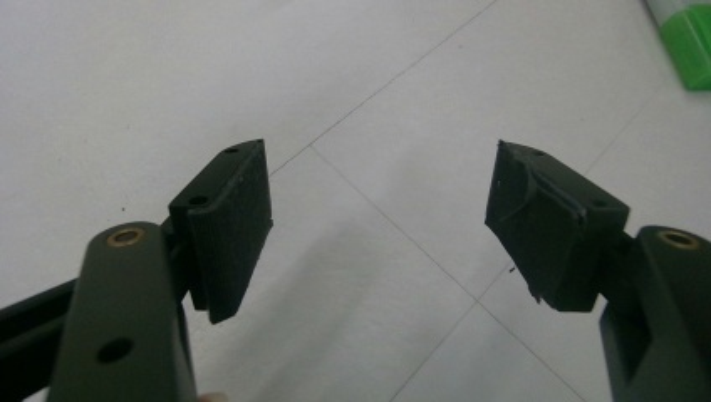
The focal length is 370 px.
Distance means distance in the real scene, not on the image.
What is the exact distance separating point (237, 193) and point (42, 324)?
4.3 cm

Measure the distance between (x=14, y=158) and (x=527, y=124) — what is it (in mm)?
225

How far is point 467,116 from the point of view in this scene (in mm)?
165

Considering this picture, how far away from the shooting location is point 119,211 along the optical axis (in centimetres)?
14.5

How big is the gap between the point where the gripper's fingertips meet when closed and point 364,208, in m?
0.040

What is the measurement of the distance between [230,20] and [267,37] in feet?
0.081

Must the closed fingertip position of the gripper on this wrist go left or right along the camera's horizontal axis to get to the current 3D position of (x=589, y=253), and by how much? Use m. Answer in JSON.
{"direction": "right", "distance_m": 0.045}

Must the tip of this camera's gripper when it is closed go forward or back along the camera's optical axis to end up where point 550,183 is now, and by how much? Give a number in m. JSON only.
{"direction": "back", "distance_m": 0.024}

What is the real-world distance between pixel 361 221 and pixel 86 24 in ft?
0.598

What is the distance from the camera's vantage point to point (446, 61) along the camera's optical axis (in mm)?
179

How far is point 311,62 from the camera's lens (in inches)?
7.04

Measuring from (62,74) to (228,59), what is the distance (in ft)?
0.263

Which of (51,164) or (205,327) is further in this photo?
(51,164)

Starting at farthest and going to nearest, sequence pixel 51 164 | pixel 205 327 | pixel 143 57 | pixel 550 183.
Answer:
pixel 143 57
pixel 51 164
pixel 205 327
pixel 550 183

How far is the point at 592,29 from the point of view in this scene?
18.9cm

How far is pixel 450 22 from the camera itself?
19.1 cm

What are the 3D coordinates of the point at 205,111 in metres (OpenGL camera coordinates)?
(-0.069, 0.041, -0.167)

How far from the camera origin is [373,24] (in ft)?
0.623

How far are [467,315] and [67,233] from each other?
155mm

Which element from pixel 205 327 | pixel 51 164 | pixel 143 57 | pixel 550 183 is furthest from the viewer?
pixel 143 57

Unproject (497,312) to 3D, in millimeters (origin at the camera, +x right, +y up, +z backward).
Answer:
(51, -40, -130)

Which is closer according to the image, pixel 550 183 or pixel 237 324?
pixel 550 183

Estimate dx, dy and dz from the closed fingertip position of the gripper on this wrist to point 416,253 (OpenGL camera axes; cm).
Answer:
(1.8, -2.5, -3.1)

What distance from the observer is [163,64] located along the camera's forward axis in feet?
0.587

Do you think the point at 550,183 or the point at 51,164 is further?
the point at 51,164

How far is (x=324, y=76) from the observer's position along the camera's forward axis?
17.5 cm

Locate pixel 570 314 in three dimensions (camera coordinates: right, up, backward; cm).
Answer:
(7.7, -4.0, -12.9)
